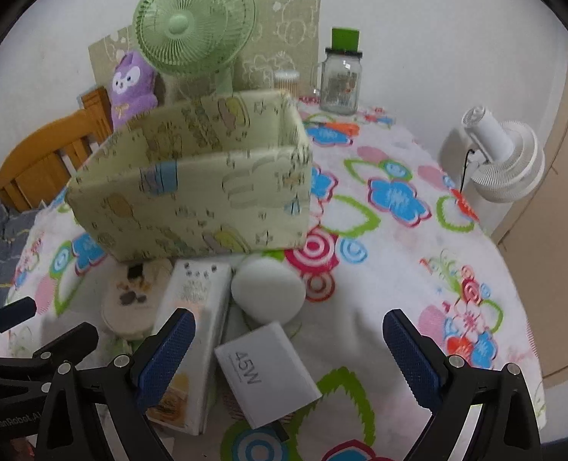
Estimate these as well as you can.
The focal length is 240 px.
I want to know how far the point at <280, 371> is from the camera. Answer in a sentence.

In this image, the depth of the point at <280, 371> is roughly 0.116 m.

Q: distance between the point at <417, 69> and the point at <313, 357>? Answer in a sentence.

The point at <313, 357> lies at a distance from the point at <417, 69> of about 0.690 m.

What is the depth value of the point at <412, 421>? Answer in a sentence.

The scene depth at the point at <412, 421> is 0.103 m.

